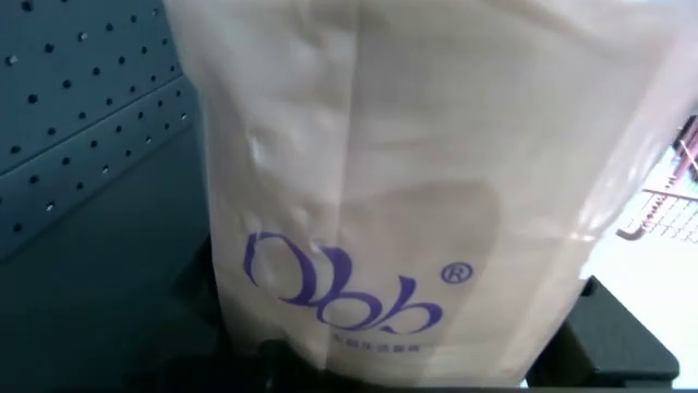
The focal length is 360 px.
Is the spot at (134, 137) at less than 10 cm from the camera?
Answer: Nope.
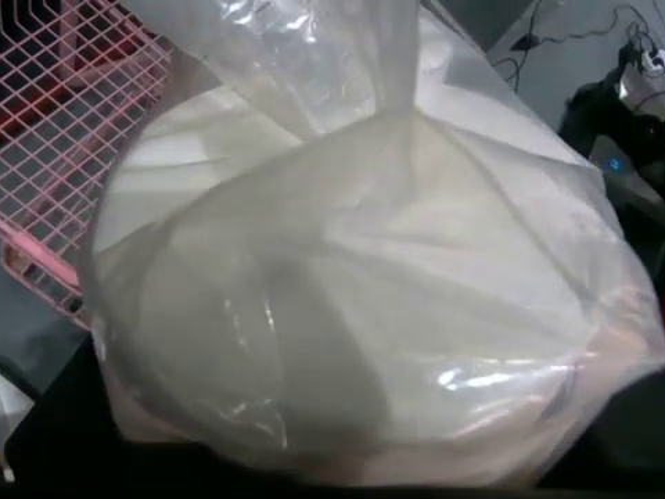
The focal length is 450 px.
Is the spot at (539, 64) at less than 300 cm from the camera?
Answer: Yep.
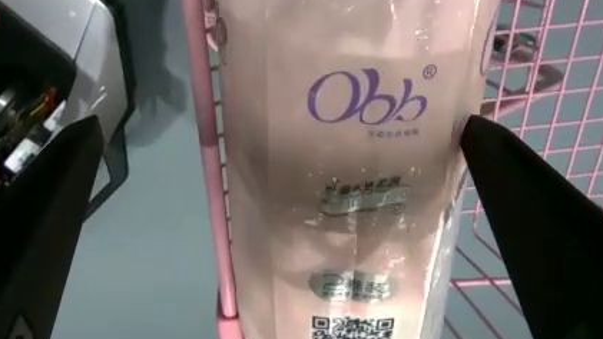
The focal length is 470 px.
Is the spot at (139, 63) at less than 100 cm from the camera?
Answer: Yep.
